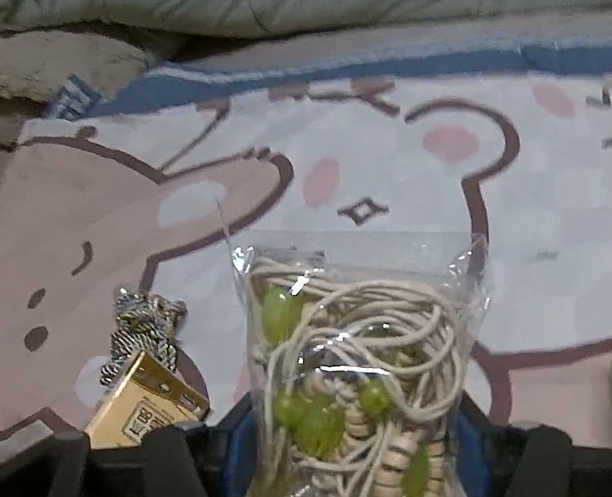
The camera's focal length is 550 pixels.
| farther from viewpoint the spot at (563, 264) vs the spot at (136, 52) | The spot at (136, 52) |
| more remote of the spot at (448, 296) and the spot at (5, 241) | The spot at (5, 241) |
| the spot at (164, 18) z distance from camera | 63.1 cm |
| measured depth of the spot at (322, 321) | 12.8 cm |
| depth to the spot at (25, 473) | 7.6 cm |
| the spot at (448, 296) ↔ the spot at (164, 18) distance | 62.4 cm |
